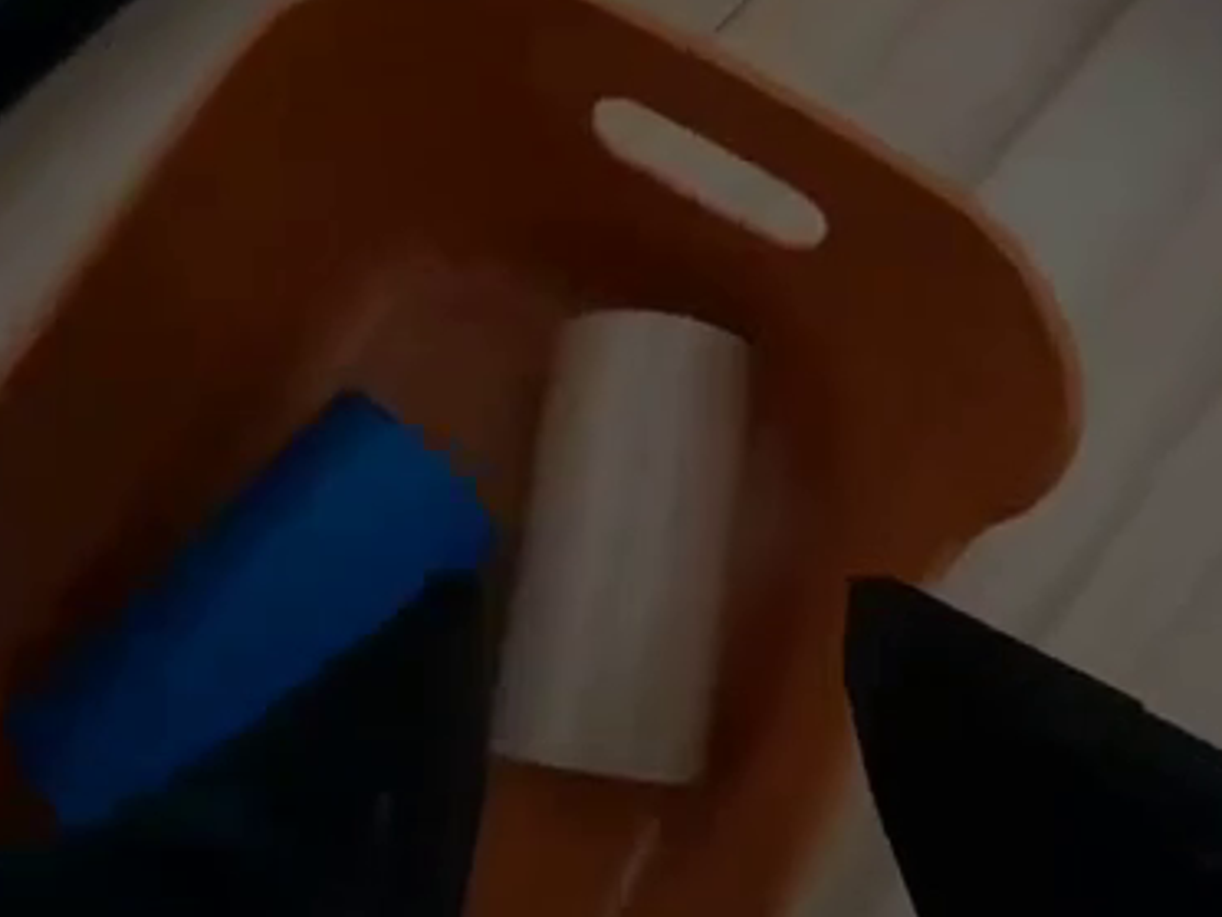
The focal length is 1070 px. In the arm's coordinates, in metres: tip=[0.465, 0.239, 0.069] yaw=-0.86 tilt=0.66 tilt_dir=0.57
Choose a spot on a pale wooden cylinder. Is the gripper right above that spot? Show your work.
Pale wooden cylinder: pixel (622, 583)
Spot straight below the gripper: (658, 655)
Gap right in the picture ≈ -0.004 m
Gap up in the picture ≈ 0.009 m
Picture right, in the arm's axes = (cos(yaw), sin(yaw)) = (cos(-0.86), sin(-0.86)) = (0.652, -0.758)
Picture up, in the arm's axes = (-sin(yaw), cos(yaw)) = (0.758, 0.652)
Move = gap right · picture right + gap up · picture up = -0.004 · (0.652, -0.758) + 0.009 · (0.758, 0.652) = (0.004, 0.009) m
Goal = tip + move = (0.465, 0.239) + (0.004, 0.009) = (0.469, 0.248) m
Length of the move = √(0.004² + 0.009²) = 0.010 m
Lined up (within 0.02 m)? 0.010 < 0.02, so yes
